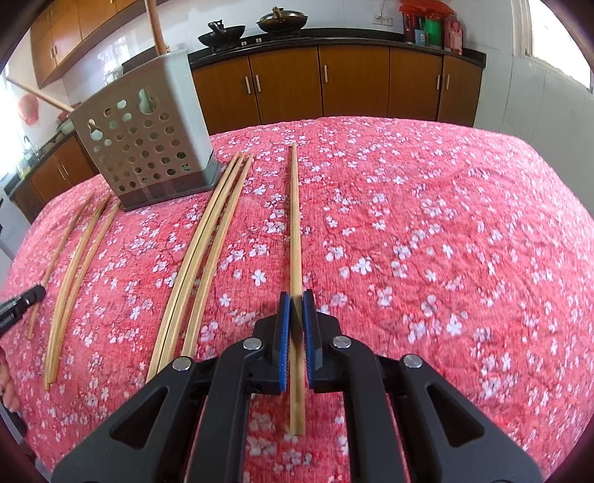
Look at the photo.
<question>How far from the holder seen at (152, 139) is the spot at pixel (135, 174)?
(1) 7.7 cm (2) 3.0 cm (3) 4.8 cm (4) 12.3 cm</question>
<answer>(3)</answer>
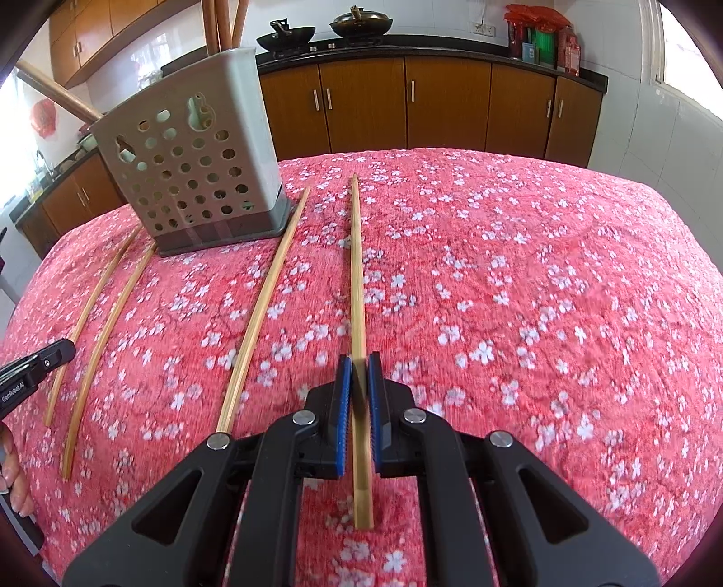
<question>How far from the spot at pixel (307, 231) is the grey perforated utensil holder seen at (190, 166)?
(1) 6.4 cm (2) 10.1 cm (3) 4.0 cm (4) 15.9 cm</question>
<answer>(2)</answer>
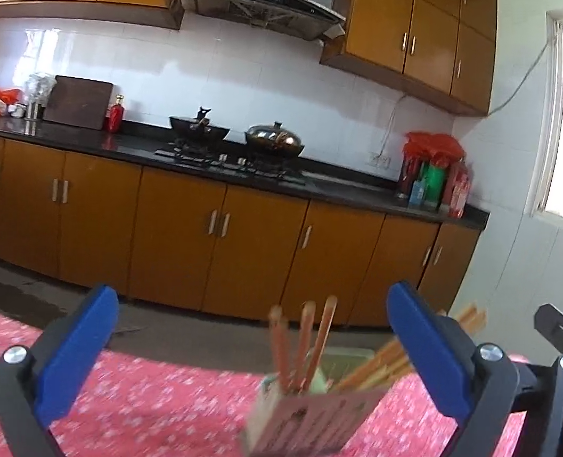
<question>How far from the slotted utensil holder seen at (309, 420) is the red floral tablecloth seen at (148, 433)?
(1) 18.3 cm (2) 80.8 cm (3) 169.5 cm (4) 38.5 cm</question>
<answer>(1)</answer>
